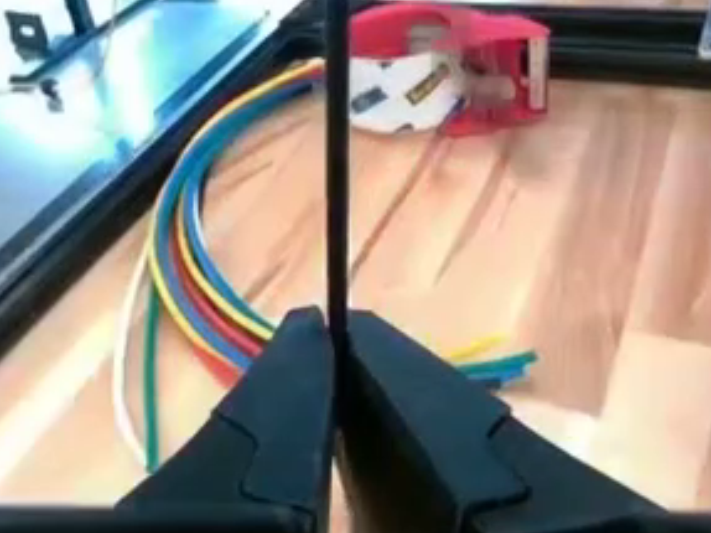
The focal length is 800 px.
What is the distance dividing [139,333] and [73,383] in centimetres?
3.6

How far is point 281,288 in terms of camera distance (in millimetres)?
358

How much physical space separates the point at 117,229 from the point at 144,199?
0.087ft

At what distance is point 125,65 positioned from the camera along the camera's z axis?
234.5cm

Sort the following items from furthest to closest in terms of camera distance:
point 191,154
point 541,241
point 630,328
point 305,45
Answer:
1. point 305,45
2. point 191,154
3. point 541,241
4. point 630,328

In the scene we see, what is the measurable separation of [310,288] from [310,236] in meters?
0.037

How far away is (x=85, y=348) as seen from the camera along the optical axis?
34.4cm

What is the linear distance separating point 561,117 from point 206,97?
0.668ft

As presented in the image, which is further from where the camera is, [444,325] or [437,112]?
[437,112]

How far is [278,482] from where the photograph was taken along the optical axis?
0.062 metres

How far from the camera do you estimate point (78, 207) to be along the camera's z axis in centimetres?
40.8

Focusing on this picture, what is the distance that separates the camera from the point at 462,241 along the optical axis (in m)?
0.373

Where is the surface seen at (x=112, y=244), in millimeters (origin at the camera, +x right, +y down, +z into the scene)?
(-123, -11, 394)

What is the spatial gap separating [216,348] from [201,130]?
6.12 inches

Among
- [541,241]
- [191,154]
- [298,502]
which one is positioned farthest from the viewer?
[191,154]

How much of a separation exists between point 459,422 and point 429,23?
1.442 feet

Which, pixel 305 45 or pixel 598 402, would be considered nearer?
pixel 598 402

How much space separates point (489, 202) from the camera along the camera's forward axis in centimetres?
39.2

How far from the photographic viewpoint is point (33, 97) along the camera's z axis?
225.0 centimetres

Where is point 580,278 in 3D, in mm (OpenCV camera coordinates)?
(92, 4, 350)

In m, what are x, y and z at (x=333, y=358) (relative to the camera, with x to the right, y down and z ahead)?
(-0.003, 0.010, 0.089)

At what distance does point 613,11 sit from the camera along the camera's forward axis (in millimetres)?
508

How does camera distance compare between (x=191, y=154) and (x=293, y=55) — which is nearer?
(x=191, y=154)
